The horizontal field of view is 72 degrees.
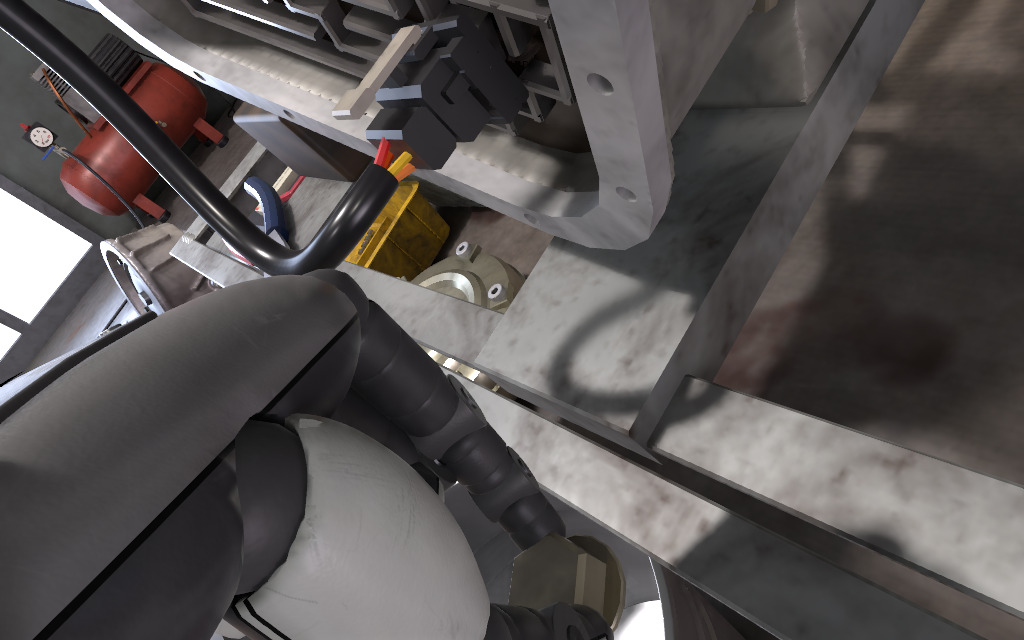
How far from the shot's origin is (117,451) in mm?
61

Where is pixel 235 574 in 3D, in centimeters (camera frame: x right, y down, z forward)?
(-2.6, 2.4, 6.7)

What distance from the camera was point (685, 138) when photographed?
0.262 meters

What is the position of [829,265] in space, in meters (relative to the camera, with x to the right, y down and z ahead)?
(0.328, -0.056, 0.732)

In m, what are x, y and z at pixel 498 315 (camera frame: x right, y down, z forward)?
(-0.006, -0.002, 0.291)

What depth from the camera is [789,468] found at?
182 mm

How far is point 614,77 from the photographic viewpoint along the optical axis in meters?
0.130

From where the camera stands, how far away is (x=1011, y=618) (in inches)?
19.29

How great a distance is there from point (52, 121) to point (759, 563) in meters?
2.999

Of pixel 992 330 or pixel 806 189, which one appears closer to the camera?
pixel 806 189

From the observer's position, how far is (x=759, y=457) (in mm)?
188

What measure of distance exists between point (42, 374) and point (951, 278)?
28.75 inches

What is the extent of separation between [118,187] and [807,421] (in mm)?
2634

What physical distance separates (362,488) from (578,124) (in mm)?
143

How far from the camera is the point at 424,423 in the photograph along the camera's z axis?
13.7 centimetres

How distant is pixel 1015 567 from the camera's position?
0.142m

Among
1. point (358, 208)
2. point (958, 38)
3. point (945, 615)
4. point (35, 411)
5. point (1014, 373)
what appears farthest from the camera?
point (958, 38)

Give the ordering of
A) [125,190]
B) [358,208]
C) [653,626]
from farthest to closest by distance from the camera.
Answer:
[125,190] > [653,626] > [358,208]

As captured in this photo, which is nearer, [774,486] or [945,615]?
[774,486]

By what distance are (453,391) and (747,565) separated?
0.083 meters

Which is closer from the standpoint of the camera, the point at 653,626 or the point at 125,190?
the point at 653,626

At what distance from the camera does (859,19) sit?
0.239 metres
